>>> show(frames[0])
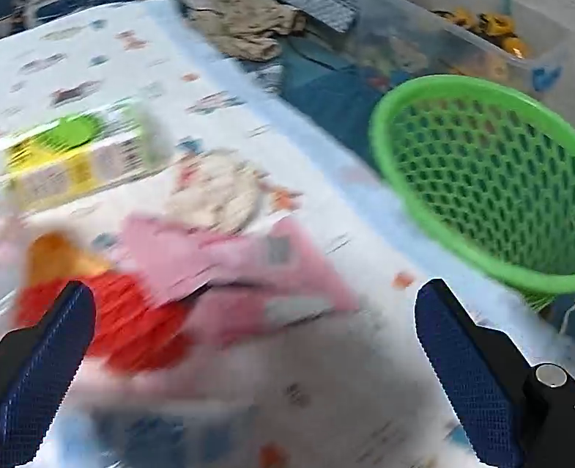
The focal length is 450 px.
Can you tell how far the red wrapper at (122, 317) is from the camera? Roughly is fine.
about 19 centimeters

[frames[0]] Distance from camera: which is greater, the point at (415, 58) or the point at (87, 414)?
the point at (415, 58)

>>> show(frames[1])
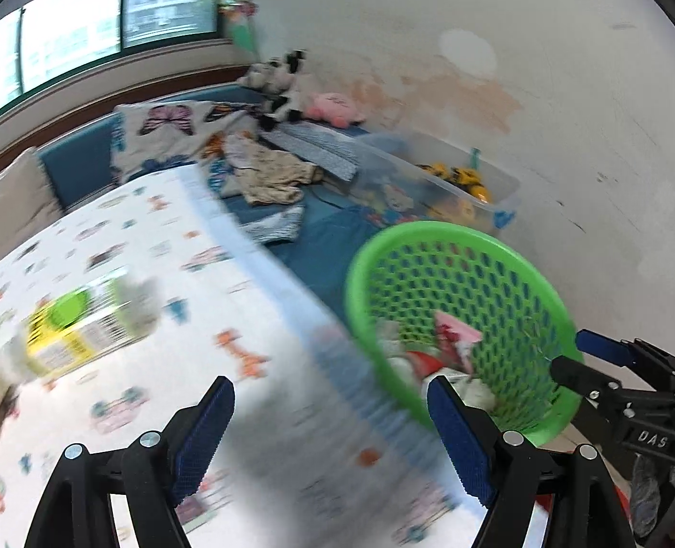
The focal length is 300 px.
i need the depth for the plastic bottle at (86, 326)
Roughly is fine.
about 15 centimeters

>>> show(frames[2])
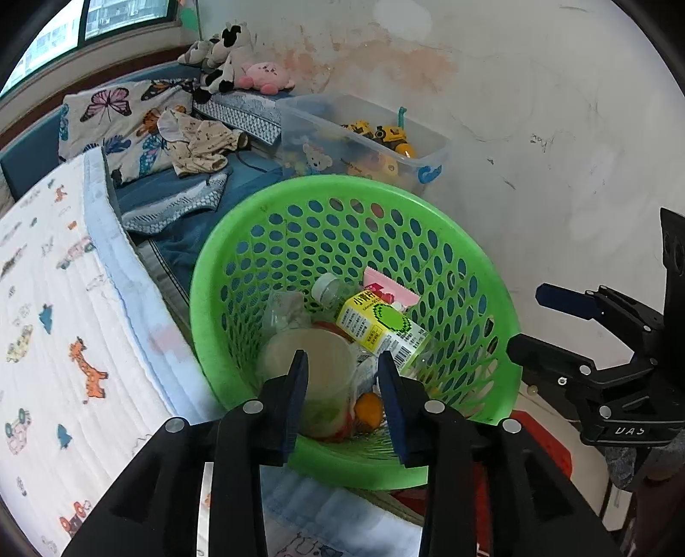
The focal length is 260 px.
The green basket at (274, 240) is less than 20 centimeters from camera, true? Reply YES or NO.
NO

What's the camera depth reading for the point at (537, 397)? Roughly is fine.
about 86 centimeters

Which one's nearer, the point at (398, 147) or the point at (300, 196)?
the point at (300, 196)

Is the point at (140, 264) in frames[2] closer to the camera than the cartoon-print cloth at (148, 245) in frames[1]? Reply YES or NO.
YES

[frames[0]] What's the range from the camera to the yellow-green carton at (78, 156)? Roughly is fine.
about 27 centimeters

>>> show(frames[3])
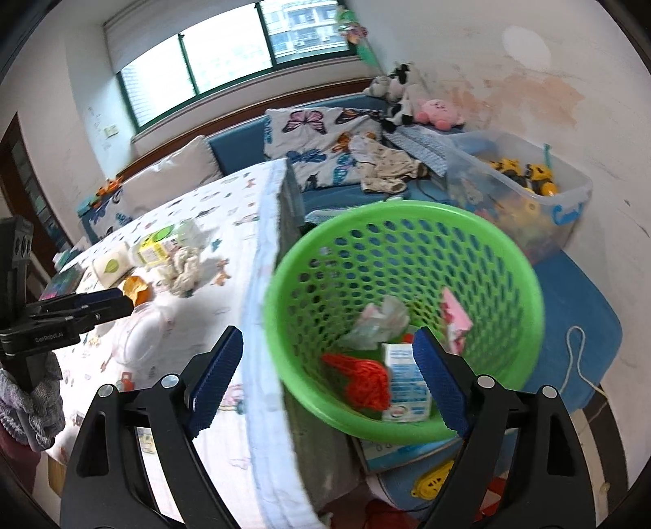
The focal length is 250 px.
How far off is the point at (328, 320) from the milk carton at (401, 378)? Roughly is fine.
about 13 centimeters

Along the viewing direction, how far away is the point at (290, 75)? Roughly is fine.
about 150 centimeters

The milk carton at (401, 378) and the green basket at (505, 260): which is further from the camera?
the milk carton

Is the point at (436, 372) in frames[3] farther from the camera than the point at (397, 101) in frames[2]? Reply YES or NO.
NO

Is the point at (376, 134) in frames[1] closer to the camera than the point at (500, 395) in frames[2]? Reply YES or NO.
NO

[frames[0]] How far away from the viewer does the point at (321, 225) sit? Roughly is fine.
about 31 centimeters

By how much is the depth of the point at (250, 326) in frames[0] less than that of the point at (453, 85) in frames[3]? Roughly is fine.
58 centimeters

